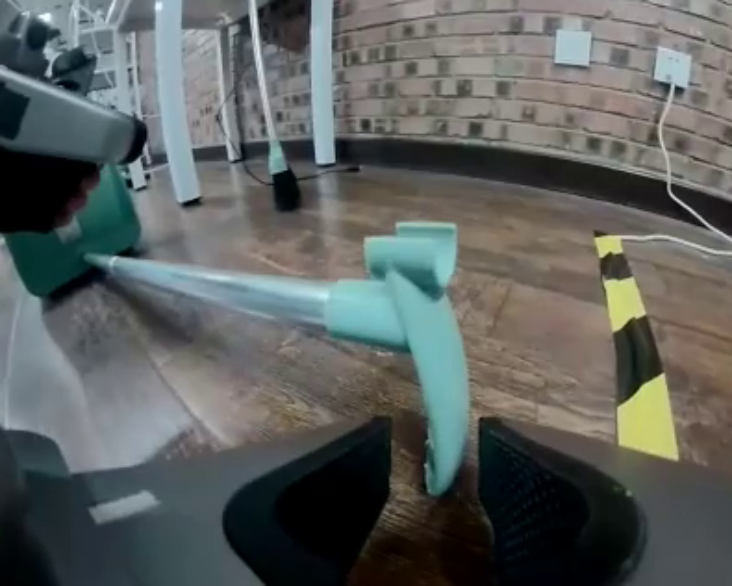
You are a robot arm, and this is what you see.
Prompt: Camera-to-point 651,336 range, in inches? Number only.
Response: 6.7

Prompt: Need to know if point 538,171 is further from the camera than point 553,288.
Response: Yes

Prompt: How far does point 219,429 lie from the point of view of this shot, in inches? Number only.
Response: 6.9

Prompt: Distance of point 538,410 from the lens, in inches? Number only.
Response: 5.9

Prompt: Find the distance between point 251,338 and point 553,288. Answer in inches. Number only.
Response: 12.0

Prompt: Compute the depth of point 542,130 in camera coordinates. Answer in inches. Number only.
Response: 22.5

Prompt: Work out how far point 651,336 is from point 538,410. Answer in inches. Number only.
Response: 6.1

Prompt: What is the true 3D distance from point 538,171 to point 219,429, in inches? Number only.
Response: 32.8

